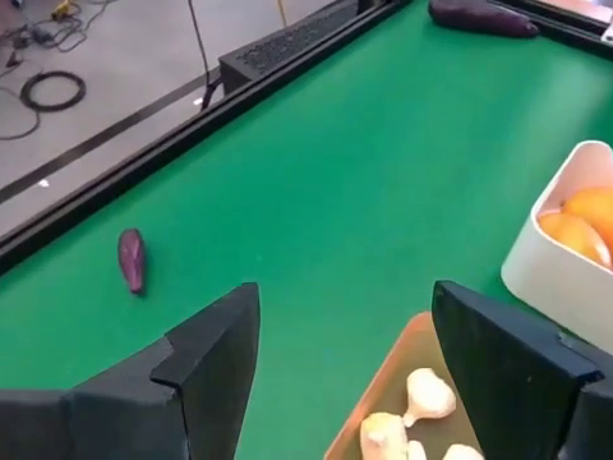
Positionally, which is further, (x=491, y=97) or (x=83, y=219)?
(x=491, y=97)

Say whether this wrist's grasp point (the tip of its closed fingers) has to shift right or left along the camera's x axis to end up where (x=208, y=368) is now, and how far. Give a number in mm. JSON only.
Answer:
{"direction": "left", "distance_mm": 26}

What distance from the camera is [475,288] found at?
355 millimetres

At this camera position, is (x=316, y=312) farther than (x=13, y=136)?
No

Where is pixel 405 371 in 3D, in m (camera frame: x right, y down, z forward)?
(0.071, 0.101, 0.295)

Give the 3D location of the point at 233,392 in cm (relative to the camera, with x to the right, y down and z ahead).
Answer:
(-1.5, 3.3, 8.3)

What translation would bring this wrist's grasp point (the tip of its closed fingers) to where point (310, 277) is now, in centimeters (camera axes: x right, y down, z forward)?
(-0.6, 2.1, 24.7)

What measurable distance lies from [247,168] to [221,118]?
79 millimetres

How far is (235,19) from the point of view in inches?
95.23

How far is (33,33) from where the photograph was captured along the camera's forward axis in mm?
2222

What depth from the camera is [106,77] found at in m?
2.01

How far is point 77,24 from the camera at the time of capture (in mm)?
2308

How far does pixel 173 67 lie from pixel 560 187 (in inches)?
82.08

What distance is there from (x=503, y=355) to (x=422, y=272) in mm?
297

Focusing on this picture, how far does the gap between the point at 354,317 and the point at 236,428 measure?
0.25 metres

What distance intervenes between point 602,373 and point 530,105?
0.55 metres

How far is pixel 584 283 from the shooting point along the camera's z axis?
11.40 inches

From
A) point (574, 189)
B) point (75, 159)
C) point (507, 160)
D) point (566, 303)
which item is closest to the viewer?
point (566, 303)

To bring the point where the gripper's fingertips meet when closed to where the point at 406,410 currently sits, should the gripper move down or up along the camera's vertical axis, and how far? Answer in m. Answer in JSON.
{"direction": "down", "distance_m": 0.105}

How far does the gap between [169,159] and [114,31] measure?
2.30 metres

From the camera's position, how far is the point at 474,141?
0.47 metres

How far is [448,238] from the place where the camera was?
38.8 cm

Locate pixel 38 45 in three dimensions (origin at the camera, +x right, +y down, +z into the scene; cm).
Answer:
(-140.7, -97.0, 216.2)

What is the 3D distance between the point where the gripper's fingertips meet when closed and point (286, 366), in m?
0.22

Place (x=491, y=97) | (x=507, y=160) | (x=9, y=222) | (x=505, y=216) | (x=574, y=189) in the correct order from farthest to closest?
(x=9, y=222) → (x=491, y=97) → (x=507, y=160) → (x=505, y=216) → (x=574, y=189)

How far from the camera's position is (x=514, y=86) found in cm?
54.5
